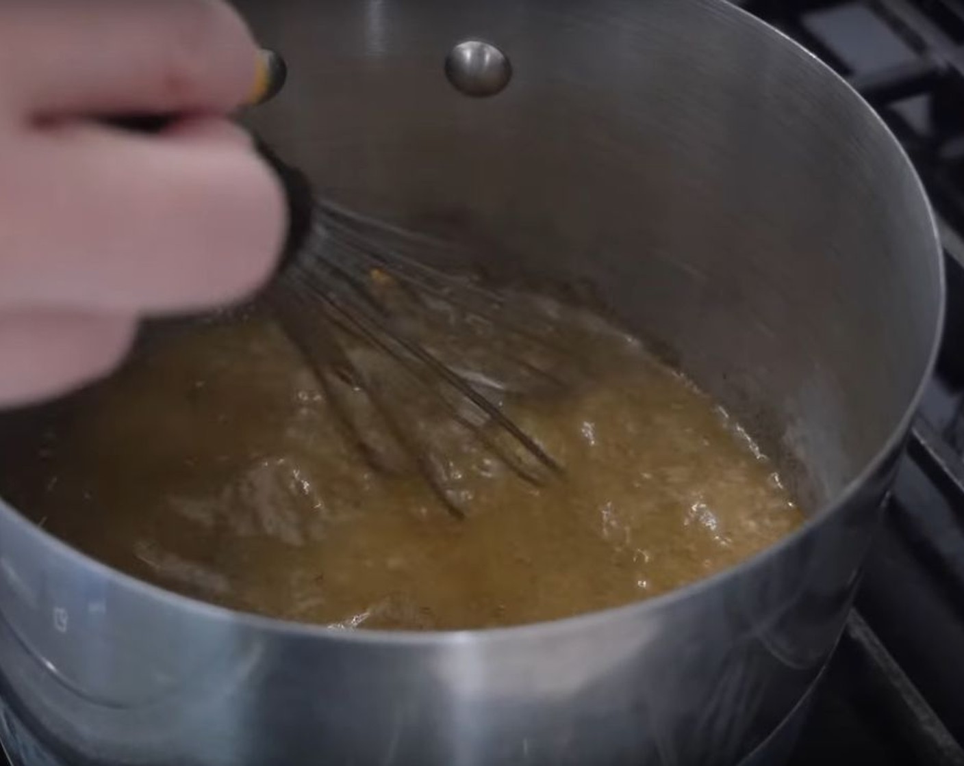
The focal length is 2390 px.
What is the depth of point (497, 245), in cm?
49.2
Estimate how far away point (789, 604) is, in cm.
34.1
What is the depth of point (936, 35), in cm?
45.8
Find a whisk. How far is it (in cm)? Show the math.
Position in the image: (391, 323)
Endpoints: (153, 115), (542, 481)
Size in pixels = sqrt((542 - 153)**2 + (481 - 115)**2) = 534 px
Actual size ~ 10.5 cm
Distance from the camera = focal length * actual size / size in pixels = 2390 * 10.5 / 534 = 47.0 cm
